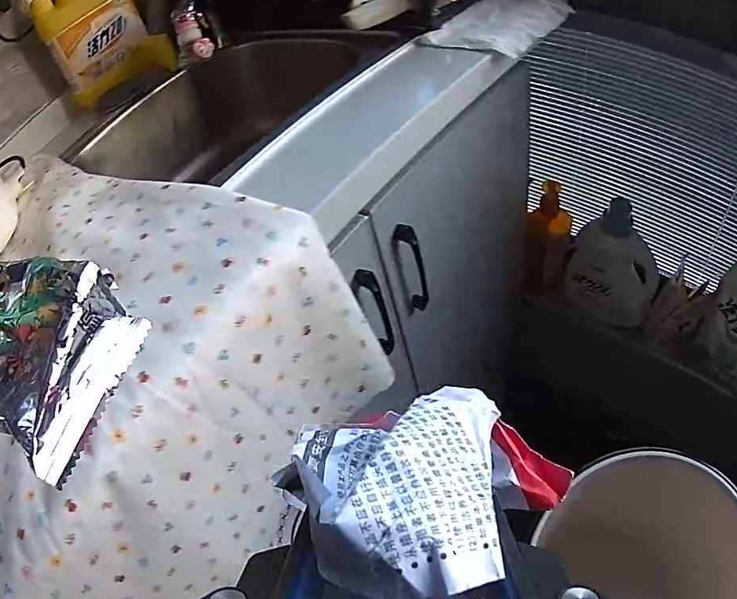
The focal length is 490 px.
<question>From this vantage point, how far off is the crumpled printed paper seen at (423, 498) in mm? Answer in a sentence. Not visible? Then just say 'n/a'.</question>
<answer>The crumpled printed paper seen at (423, 498) has a depth from the camera of 82 millimetres.</answer>
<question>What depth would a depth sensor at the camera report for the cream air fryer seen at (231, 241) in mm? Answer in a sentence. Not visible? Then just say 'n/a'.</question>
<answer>n/a</answer>
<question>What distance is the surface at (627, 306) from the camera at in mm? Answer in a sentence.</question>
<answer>From the viewpoint of this photo, the surface at (627, 306) is 782 millimetres away.</answer>
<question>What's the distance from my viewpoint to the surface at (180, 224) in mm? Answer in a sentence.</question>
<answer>The surface at (180, 224) sits 338 millimetres from the camera.</answer>
